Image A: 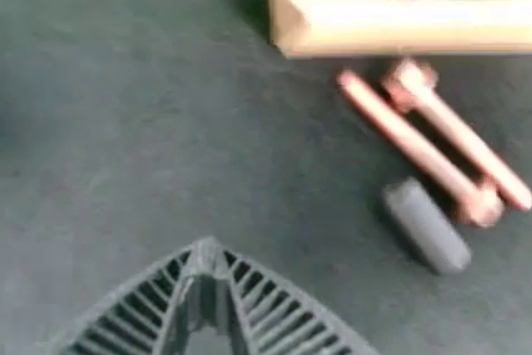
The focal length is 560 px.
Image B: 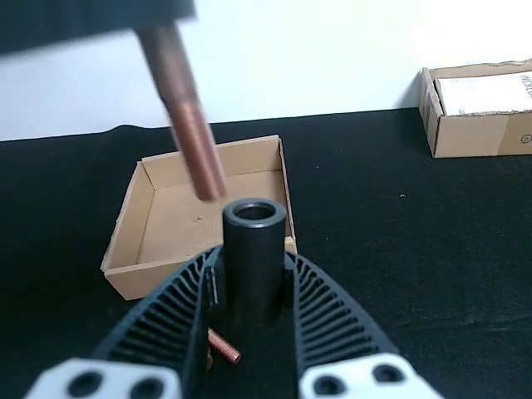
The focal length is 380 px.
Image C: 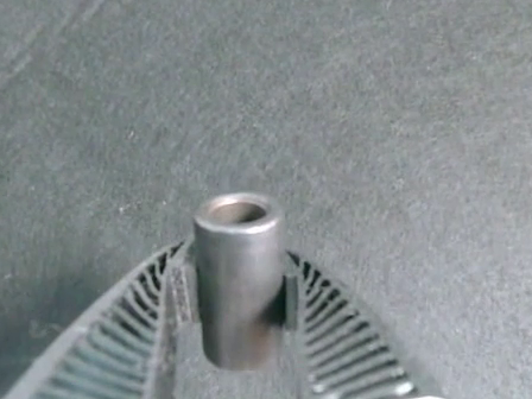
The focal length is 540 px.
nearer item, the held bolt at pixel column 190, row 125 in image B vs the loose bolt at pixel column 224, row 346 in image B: the held bolt
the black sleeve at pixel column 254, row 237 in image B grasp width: 18 mm
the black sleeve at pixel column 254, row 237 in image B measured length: 40 mm
